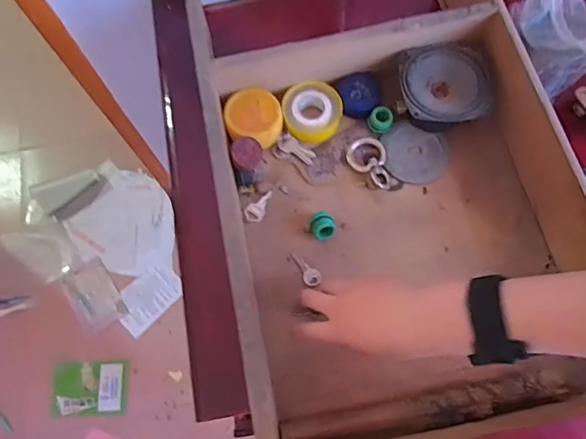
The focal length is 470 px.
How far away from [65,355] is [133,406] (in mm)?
264

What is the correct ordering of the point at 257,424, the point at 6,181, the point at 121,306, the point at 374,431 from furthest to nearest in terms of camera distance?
the point at 6,181 → the point at 121,306 → the point at 374,431 → the point at 257,424

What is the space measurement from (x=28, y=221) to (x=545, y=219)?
5.166 feet

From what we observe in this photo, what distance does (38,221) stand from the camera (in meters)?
1.586

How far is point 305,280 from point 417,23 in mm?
317

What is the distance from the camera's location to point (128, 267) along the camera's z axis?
1525 millimetres

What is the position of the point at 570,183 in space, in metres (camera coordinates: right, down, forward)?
(0.281, -0.037, 0.480)

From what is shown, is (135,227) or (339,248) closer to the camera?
(339,248)

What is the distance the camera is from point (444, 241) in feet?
1.819

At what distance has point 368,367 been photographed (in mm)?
497

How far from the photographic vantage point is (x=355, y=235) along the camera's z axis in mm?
554

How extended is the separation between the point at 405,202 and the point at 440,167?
0.212 feet

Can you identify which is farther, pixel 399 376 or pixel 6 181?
pixel 6 181

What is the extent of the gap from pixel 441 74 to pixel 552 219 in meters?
0.212

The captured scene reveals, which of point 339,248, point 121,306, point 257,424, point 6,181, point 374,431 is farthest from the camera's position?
point 6,181

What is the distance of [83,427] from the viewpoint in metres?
1.393

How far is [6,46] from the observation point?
5.590 feet

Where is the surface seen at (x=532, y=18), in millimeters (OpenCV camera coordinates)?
(300, -252, 593)

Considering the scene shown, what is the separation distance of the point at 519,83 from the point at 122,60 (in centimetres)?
68.3

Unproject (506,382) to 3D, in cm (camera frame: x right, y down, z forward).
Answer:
(21.9, 16.8, 48.6)

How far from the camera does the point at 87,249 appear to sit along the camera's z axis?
5.083 ft

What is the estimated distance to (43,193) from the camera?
1554 millimetres

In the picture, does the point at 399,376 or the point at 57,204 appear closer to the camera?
the point at 399,376
